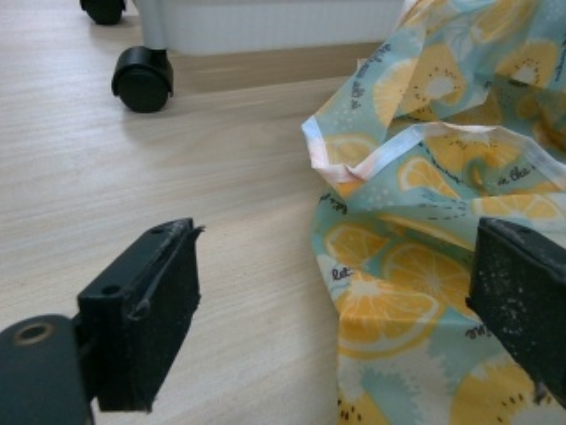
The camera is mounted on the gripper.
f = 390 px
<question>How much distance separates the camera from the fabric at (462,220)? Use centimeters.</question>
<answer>~13.6 cm</answer>
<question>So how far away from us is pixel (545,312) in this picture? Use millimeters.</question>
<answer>~70 mm</answer>
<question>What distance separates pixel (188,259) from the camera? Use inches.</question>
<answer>~3.6 in</answer>
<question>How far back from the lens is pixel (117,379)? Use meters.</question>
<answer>~0.067 m</answer>
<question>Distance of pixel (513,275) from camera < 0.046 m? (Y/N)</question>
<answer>N</answer>
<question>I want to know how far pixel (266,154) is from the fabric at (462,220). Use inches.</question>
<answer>~5.3 in</answer>
